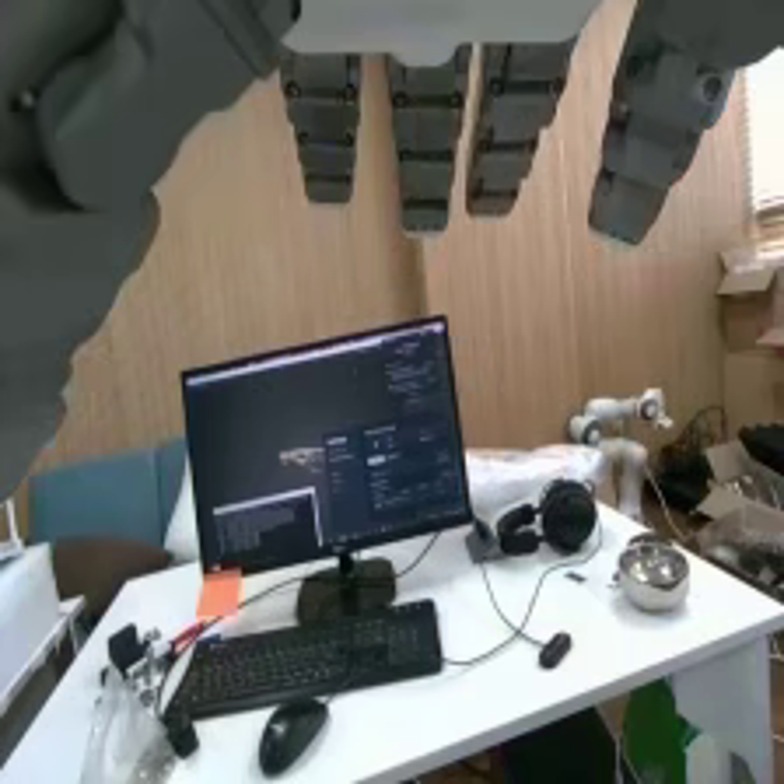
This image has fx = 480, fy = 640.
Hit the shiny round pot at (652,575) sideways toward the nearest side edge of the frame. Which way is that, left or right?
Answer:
Right
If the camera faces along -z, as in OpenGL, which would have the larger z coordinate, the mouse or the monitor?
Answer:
The mouse
